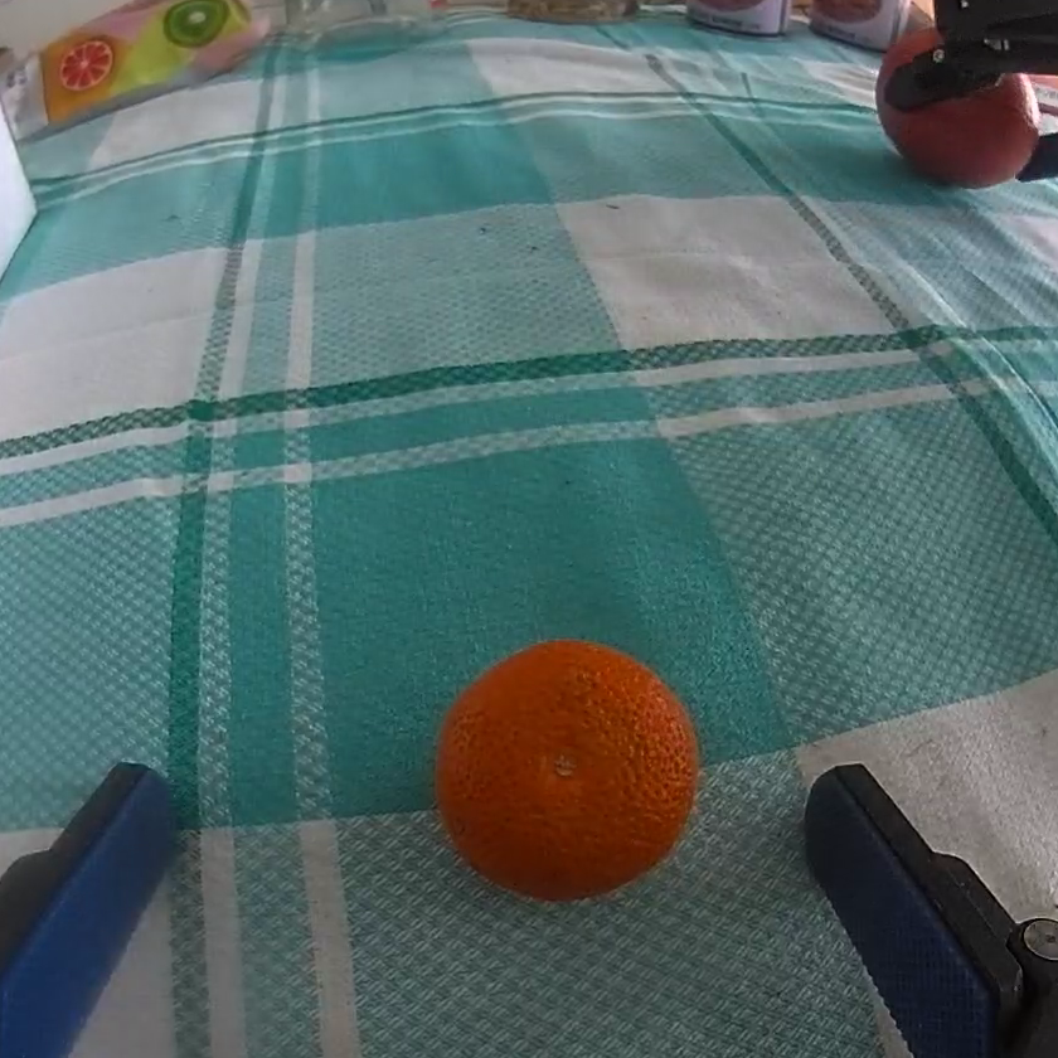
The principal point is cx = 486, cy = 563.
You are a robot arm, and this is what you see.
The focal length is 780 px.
Prompt: Estimate where the red apple is relative to the camera in 3D, returning x, y, z in centimeters with axes x right, y down, z forward.
Response: 18.0, -15.1, 21.0

